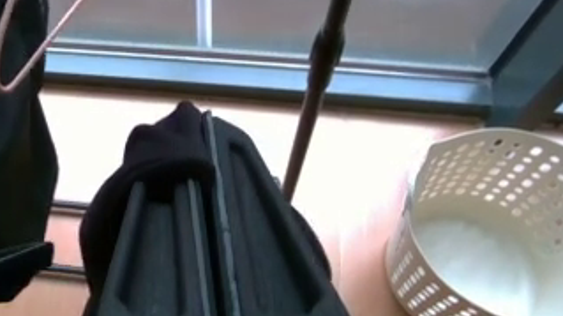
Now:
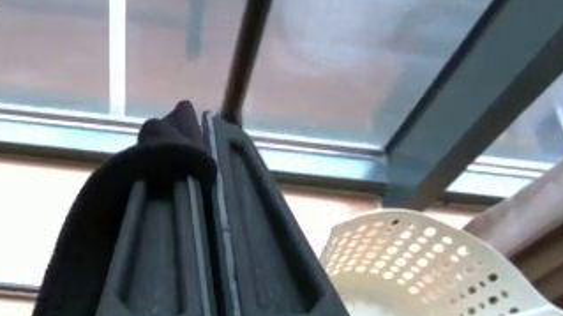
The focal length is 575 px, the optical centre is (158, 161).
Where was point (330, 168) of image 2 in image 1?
[431, 92]
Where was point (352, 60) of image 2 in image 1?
out of view
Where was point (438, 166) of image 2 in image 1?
[546, 88]
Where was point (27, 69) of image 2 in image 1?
[125, 7]
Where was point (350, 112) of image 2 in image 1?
[452, 33]
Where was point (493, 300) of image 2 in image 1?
out of view
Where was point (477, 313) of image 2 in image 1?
out of view
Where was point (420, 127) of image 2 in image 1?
[529, 46]
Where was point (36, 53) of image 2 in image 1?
out of view
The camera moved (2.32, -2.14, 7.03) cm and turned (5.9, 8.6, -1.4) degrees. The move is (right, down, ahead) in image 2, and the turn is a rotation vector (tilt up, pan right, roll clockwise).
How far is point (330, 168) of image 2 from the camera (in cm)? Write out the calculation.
Same point in image 1: (431, 92)
Lens distortion: small
With the camera's turn undone = (431, 92) rotated by (-5.9, -8.6, 1.4) degrees = (331, 159)
Disparity in y = 159 − 168 = -9 px, too small to triangulate
Estimated depth ≈ 146.4 cm
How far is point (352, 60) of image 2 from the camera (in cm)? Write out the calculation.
Same point in image 1: out of view, so can't triangulate
Estimated depth ≈ 125.3 cm
